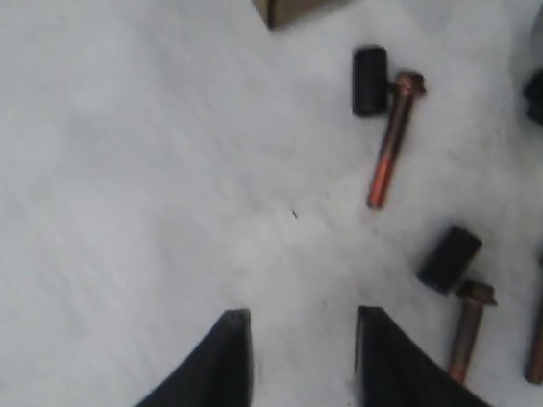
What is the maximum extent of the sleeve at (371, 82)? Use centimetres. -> 3.9 cm
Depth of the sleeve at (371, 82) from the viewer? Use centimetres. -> 27.0 cm
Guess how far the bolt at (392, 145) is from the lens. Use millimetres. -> 269 mm
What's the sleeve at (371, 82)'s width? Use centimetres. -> 2.0 cm
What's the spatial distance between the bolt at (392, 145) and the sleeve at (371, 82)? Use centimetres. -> 3.8 cm
